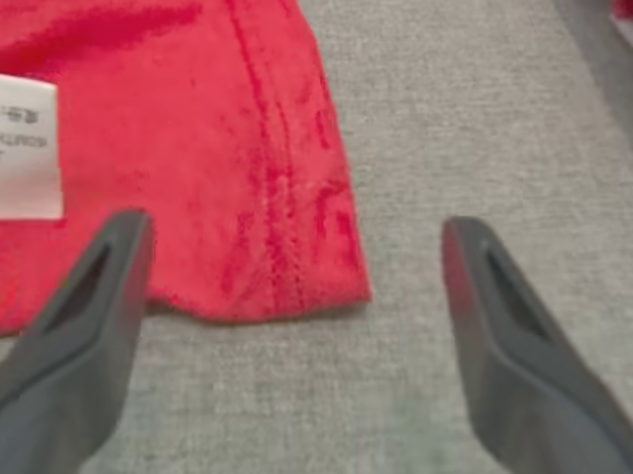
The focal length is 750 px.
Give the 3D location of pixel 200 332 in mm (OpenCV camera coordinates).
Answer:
(-21, 17, 138)

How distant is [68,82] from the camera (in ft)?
0.581

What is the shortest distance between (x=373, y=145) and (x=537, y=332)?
3.54 inches

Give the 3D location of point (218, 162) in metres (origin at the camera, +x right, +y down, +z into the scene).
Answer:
(-0.021, -0.016, 0.155)

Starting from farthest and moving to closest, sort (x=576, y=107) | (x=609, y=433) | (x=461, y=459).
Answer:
(x=576, y=107) → (x=461, y=459) → (x=609, y=433)

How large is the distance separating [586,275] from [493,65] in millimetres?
67

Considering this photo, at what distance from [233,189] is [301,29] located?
0.064m

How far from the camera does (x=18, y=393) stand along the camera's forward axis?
7.6 centimetres

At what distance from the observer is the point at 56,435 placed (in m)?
0.075

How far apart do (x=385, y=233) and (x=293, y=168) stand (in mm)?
24

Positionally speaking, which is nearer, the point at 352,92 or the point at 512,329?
the point at 512,329

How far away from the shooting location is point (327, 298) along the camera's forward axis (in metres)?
0.136

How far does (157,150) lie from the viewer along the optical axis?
0.528ft

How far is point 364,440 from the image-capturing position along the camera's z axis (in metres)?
0.127

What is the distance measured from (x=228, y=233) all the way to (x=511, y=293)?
2.55 inches

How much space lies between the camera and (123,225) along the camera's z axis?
0.100 meters

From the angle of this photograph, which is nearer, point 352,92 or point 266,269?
point 266,269

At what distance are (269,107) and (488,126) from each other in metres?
0.052

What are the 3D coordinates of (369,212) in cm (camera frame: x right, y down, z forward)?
(1.1, -0.6, 15.7)

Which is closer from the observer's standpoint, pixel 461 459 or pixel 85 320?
pixel 85 320

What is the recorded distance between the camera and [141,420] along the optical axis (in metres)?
0.128

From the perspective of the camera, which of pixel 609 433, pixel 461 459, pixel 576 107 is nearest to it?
pixel 609 433

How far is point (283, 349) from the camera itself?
13.7 cm
